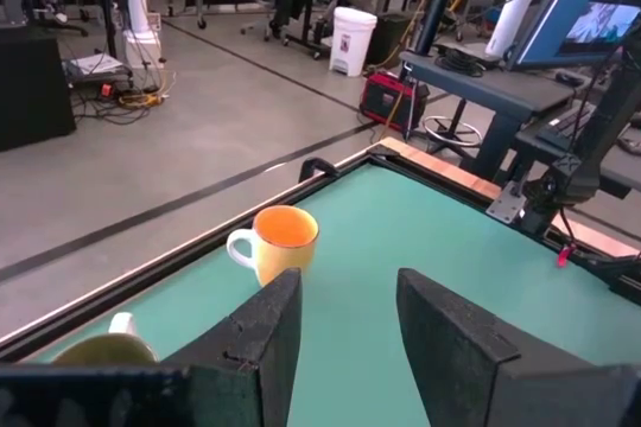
The mug at x=281, y=224 is positioned to the gripper's left.
For the fingertips to be even with the mug at x=281, y=224, the arm must advance 41 cm.
